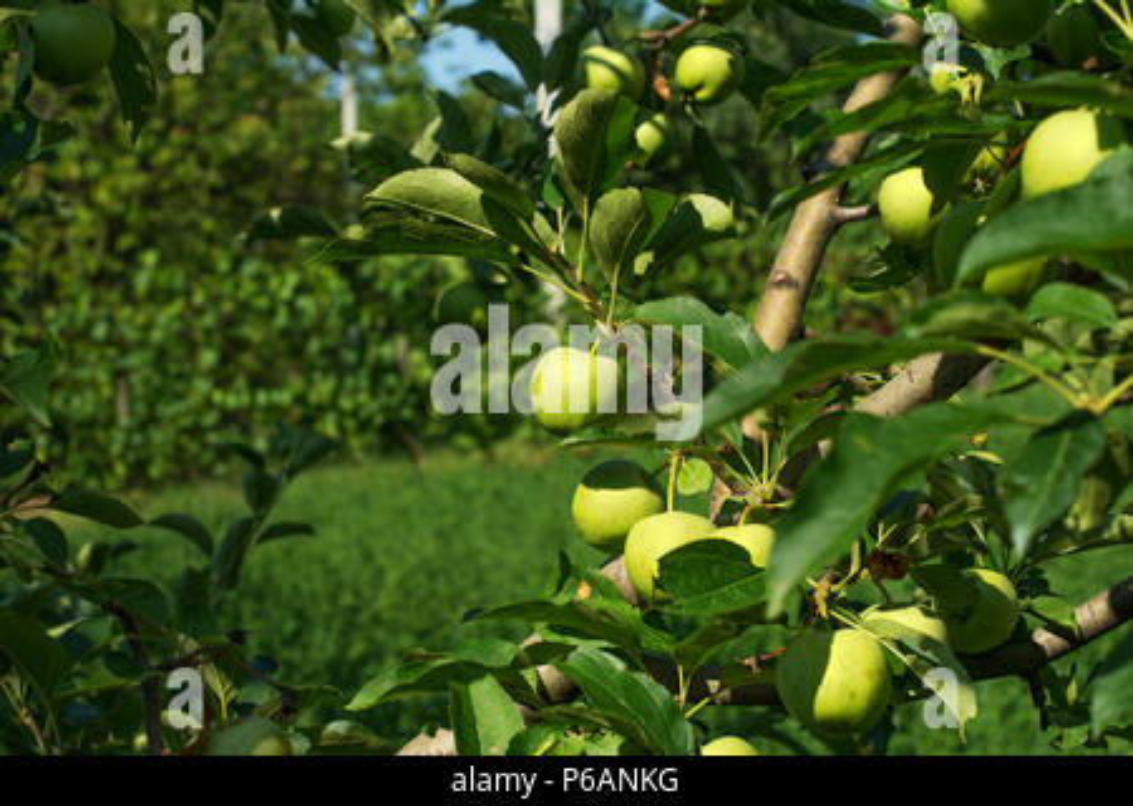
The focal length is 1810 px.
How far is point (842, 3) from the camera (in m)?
1.468
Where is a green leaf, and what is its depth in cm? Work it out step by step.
Position in the image: (859, 484)
Opposite edges: (769, 570), (950, 404)
Span in pixels = sqrt((950 - 769)**2 + (570 - 404)**2) = 246 px
Physical span ~ 10.9 cm
Distance from the camera = focal length * physical span / span in pixels = 1810 * 10.9 / 246 = 80.2 cm
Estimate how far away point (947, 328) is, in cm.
82.9
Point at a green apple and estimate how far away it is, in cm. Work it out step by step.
Position in the image: (834, 681)
Opposite edges: (784, 658), (887, 701)
Span in pixels = sqrt((887 - 784)**2 + (701 - 658)**2) = 112 px
Physical span ~ 6.0 cm
Distance from the camera = focal length * physical span / span in pixels = 1810 * 6.0 / 112 = 97.0 cm
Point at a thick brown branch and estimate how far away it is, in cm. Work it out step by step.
Position in the image: (819, 215)
Opposite edges: (766, 343), (905, 16)
Span in pixels = sqrt((905 - 766)**2 + (343 - 16)**2) = 355 px
Physical span ~ 26.6 cm
Distance from the camera = focal length * physical span / span in pixels = 1810 * 26.6 / 355 = 135.6 cm
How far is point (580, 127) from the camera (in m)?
1.105
